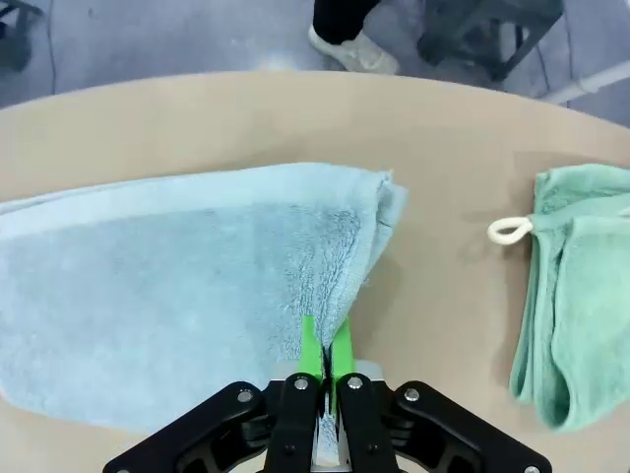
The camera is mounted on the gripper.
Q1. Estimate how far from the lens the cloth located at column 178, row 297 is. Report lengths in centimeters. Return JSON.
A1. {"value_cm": 19.5}

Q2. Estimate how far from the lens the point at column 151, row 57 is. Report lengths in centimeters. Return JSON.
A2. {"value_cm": 102.5}

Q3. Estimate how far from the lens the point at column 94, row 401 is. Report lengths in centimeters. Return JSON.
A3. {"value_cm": 20.9}

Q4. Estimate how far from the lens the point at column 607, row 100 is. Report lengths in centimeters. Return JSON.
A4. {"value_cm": 102.3}

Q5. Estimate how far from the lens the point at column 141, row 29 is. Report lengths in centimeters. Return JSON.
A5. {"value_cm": 101.7}

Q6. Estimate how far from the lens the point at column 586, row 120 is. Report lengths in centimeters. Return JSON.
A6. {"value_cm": 19.8}

